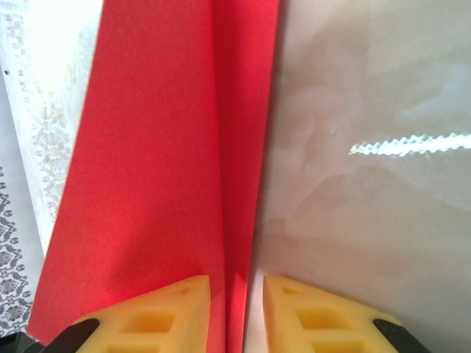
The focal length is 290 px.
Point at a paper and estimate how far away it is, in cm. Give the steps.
Position in the image: (154, 161)
Opposite edges: (70, 161), (259, 182)
Apparent size = √((259 − 70)² + (182 − 161)²) = 190 px
Actual size ≈ 5.2 cm
Distance = focal length × actual size ÷ apparent size = 290 × 5.2 ÷ 190 = 7.9 cm
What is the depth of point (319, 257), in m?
0.081
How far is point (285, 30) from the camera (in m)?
0.077
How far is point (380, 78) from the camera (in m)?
0.061
